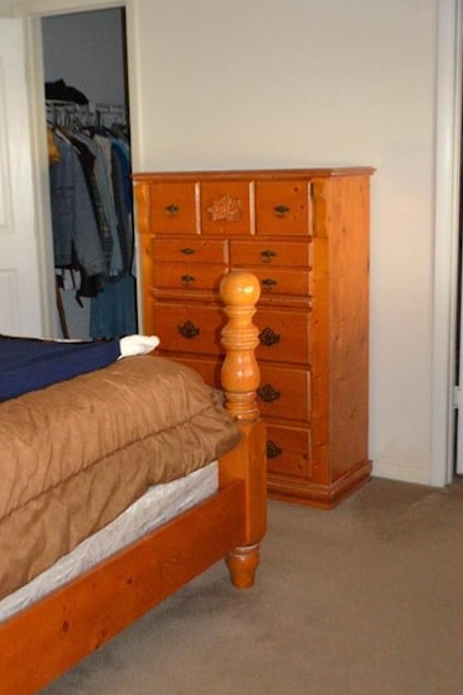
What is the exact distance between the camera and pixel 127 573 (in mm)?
2227

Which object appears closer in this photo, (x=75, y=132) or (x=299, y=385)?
(x=299, y=385)

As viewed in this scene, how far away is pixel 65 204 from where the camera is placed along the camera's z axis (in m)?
4.66

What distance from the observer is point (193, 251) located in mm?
3500

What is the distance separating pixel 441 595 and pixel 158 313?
5.13ft

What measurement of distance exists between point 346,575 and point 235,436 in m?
0.67

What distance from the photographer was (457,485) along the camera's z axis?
3.62 m

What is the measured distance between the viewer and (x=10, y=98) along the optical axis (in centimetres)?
420

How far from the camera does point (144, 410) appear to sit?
226 centimetres

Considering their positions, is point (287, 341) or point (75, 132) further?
point (75, 132)

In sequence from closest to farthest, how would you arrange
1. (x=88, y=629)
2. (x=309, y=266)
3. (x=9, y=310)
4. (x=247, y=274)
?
(x=88, y=629), (x=247, y=274), (x=309, y=266), (x=9, y=310)

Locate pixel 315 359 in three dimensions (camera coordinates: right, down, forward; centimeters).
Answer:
(31, 4, 333)

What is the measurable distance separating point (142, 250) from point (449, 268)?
123cm

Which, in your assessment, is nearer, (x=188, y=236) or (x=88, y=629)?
(x=88, y=629)

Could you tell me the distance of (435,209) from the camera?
343cm

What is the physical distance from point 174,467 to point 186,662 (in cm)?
53

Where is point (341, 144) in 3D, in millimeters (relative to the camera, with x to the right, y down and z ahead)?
(446, -822, 3570)

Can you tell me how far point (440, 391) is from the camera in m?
3.57

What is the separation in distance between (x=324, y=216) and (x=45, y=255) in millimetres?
1782

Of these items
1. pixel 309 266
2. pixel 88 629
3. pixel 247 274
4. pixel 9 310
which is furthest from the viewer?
pixel 9 310

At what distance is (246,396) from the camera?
2658 mm

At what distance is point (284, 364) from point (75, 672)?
1438 millimetres

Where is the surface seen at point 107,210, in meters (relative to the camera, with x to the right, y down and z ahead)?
(-0.68, -0.75, 4.77)
